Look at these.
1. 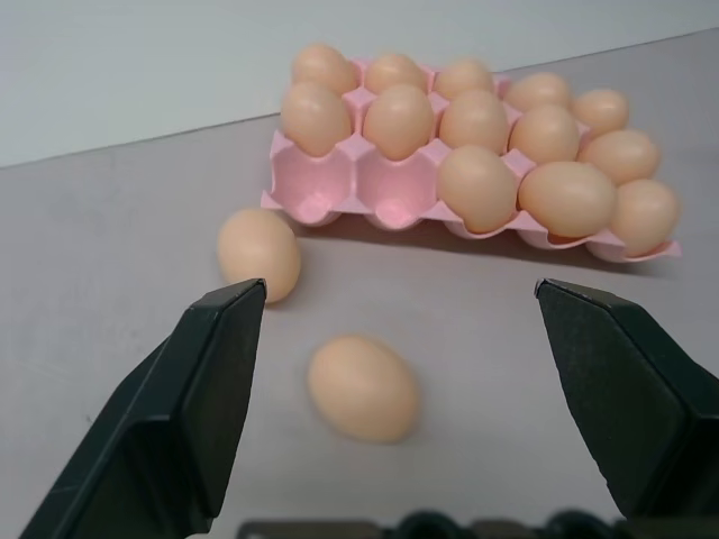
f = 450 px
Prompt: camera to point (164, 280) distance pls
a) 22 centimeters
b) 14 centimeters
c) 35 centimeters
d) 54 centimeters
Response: a

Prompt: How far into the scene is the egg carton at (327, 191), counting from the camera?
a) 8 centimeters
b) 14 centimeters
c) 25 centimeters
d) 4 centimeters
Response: c

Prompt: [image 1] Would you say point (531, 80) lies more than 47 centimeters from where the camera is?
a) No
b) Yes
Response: a

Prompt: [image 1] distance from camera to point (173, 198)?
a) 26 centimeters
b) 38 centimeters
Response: a

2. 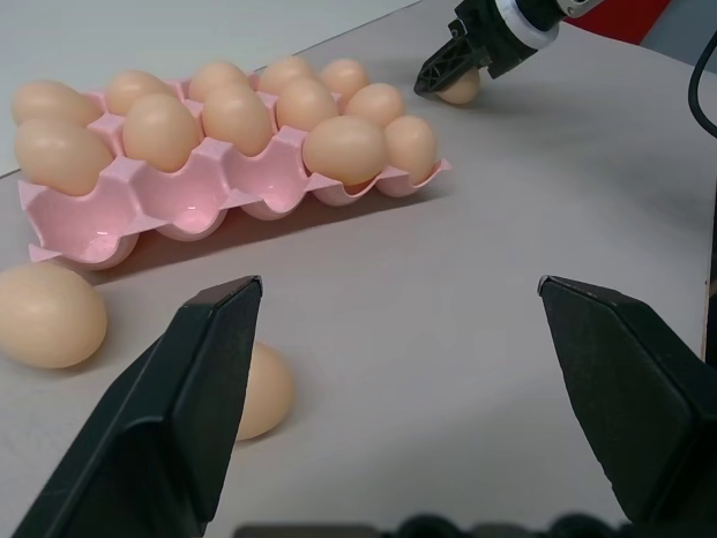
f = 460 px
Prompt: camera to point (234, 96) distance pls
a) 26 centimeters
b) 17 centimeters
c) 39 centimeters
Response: a

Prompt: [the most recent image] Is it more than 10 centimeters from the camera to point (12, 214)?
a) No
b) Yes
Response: b

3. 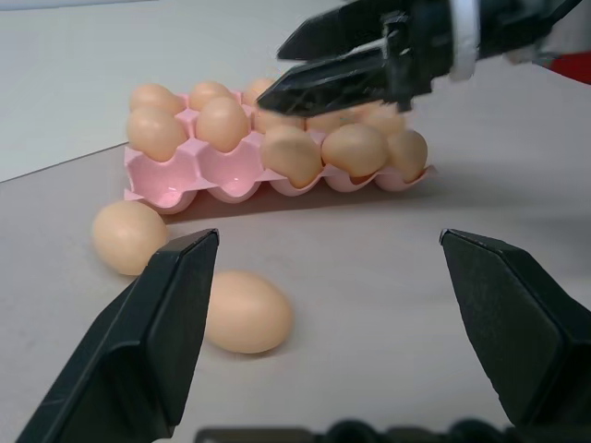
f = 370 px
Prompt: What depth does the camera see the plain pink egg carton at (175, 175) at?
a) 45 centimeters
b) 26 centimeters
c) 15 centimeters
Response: b

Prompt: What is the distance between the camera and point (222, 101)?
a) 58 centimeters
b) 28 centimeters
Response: b

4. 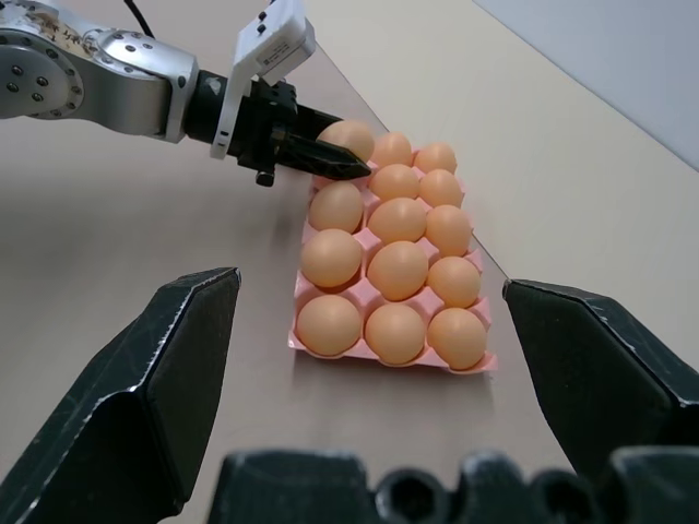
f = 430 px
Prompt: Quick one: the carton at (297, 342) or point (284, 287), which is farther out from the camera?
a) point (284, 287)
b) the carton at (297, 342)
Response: a

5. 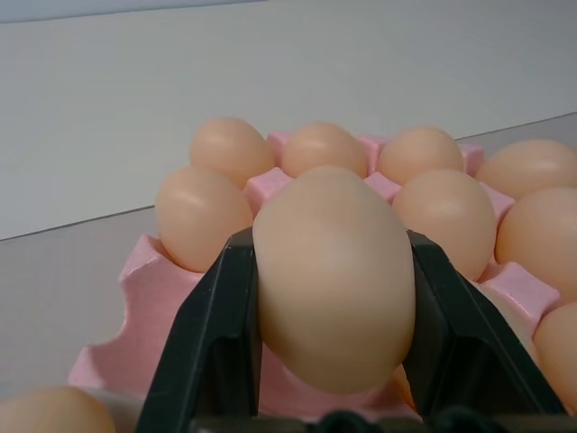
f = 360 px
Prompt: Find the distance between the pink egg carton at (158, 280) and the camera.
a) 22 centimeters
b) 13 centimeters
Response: b

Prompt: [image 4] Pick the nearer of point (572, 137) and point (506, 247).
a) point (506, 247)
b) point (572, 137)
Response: a

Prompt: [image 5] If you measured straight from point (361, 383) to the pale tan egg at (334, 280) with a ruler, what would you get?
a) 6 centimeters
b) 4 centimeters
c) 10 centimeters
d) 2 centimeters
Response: d

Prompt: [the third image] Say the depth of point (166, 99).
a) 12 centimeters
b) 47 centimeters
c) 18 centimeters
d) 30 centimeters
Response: d

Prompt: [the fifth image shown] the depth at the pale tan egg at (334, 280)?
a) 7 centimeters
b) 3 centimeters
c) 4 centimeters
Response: a

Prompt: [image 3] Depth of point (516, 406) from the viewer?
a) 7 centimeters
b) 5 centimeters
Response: a

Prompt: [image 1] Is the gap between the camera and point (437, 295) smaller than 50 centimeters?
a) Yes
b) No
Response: a

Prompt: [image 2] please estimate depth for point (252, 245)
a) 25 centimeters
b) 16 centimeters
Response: a

